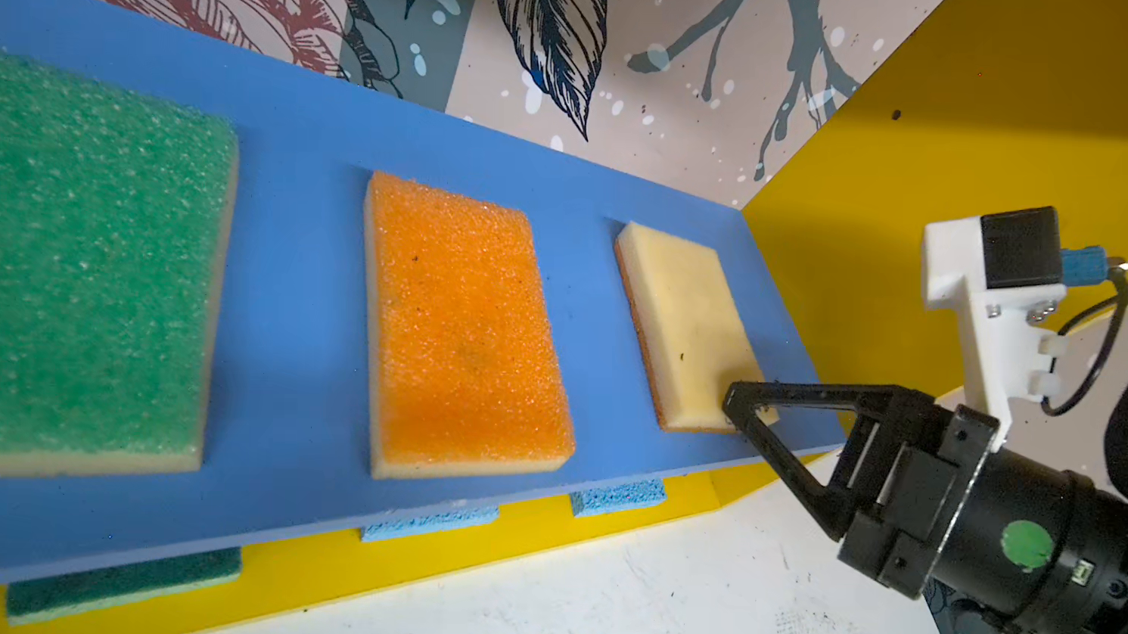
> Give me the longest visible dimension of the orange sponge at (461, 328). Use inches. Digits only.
4.6
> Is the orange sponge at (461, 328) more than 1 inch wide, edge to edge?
yes
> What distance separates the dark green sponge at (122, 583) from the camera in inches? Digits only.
8.1
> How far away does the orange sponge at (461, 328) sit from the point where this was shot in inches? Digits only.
7.6
